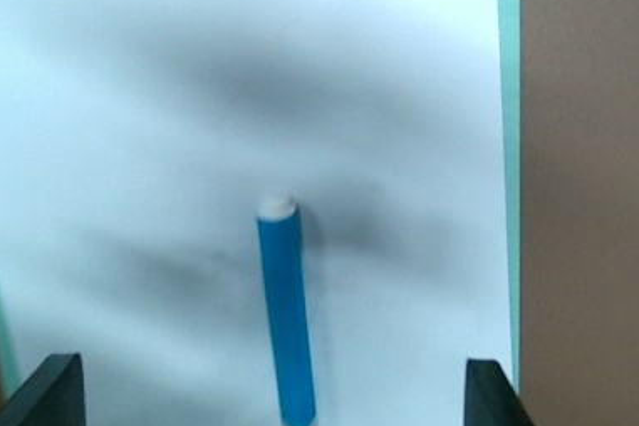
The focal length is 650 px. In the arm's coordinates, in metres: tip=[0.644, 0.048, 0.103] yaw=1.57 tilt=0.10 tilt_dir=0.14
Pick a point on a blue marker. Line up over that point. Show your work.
Blue marker: at (279, 215)
Spot straight below the gripper: (289, 243)
Gap right in the picture ≈ -0.004 m
Gap up in the picture ≈ 0.011 m
Picture right, in the arm's axes = (cos(yaw), sin(yaw)) = (cos(1.57), sin(1.57)) = (0.001, 1.000)
Picture up, in the arm's axes = (-sin(yaw), cos(yaw)) = (-1.000, 0.001)
Move = gap right × picture right + gap up × picture up = -0.004 × (0.001, 1.000) + 0.011 × (-1.000, 0.001) = (-0.011, -0.004) m
New position = tip + move = (0.644, 0.048) + (-0.011, -0.004) = (0.633, 0.044) m
Distance to move = √((-0.011)² + (-0.004)²) = 0.012 m
Lined up to begin with (within 0.02 m)? 0.012 < 0.02, so yes
